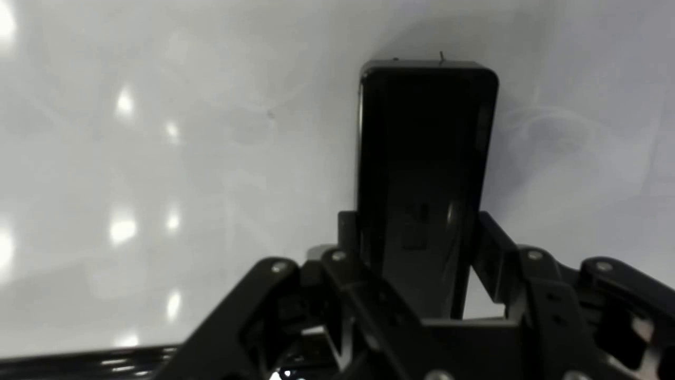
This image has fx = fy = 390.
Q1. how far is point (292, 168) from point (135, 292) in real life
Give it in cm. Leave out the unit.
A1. 10.2

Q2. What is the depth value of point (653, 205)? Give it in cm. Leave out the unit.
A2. 20.7

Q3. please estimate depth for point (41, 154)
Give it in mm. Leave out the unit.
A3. 158

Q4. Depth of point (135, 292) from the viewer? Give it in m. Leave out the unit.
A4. 0.192

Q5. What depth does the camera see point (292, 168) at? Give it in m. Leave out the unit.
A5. 0.174

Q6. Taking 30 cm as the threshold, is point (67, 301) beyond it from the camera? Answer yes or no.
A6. no

